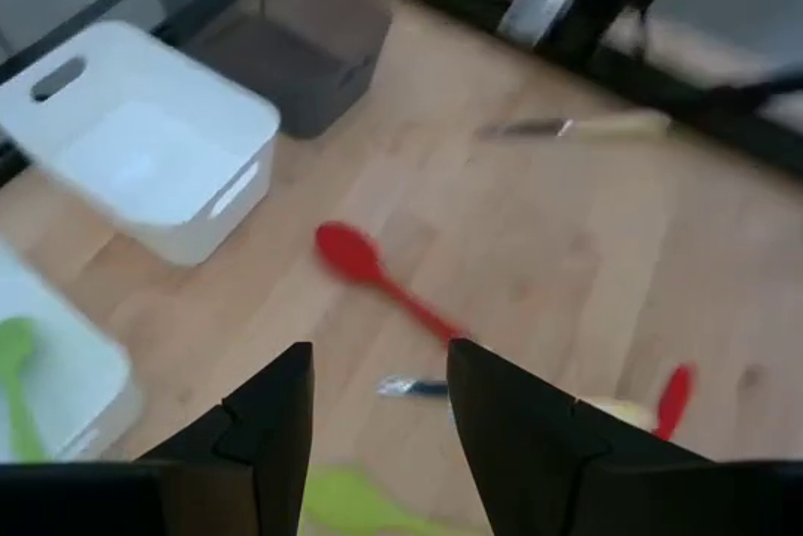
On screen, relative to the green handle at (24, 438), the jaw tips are higher.
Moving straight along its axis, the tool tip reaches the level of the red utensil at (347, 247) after 29.5 cm.
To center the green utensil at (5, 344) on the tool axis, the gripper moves 23.3 cm left and 10.1 cm down.
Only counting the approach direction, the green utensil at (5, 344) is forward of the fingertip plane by 19.2 cm.
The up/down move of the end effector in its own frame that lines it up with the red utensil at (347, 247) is 6.4 cm down.
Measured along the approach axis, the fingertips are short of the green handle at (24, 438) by 11.1 cm.
